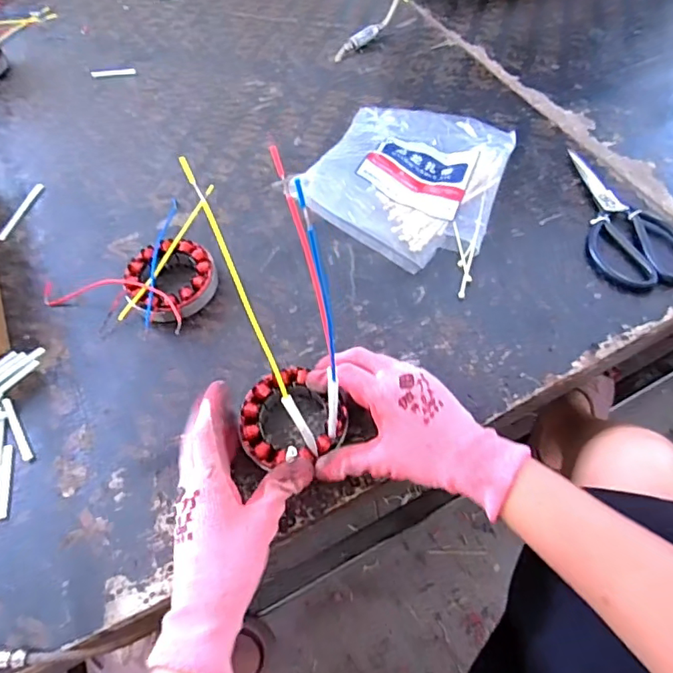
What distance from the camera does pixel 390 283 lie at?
51.4 centimetres

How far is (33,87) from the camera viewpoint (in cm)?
71.7

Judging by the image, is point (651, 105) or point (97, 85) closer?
point (651, 105)

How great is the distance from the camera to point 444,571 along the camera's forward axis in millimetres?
897

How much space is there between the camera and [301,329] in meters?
0.489

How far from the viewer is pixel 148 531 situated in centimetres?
41.1

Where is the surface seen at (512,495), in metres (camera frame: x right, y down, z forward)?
(0.115, 0.100, 0.339)

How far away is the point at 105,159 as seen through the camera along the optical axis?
0.636m

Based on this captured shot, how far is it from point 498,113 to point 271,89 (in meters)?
0.316

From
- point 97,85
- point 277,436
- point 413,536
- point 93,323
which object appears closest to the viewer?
point 277,436

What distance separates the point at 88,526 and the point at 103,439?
6.8 centimetres

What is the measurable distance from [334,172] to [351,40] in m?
0.329

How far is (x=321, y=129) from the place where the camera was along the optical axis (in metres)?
0.641

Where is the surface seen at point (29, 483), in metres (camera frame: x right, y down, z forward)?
(-0.248, 0.115, 0.433)

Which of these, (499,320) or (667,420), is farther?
(667,420)

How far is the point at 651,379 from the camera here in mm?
867

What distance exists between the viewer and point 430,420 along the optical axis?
36.5 cm

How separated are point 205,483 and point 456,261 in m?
0.321

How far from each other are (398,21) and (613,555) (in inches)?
30.42

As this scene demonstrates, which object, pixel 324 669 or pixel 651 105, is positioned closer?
pixel 651 105

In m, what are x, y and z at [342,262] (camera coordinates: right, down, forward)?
(0.007, -0.082, 0.530)

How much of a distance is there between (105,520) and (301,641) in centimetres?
56.4

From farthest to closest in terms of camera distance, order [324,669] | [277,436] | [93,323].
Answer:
[324,669] → [93,323] → [277,436]
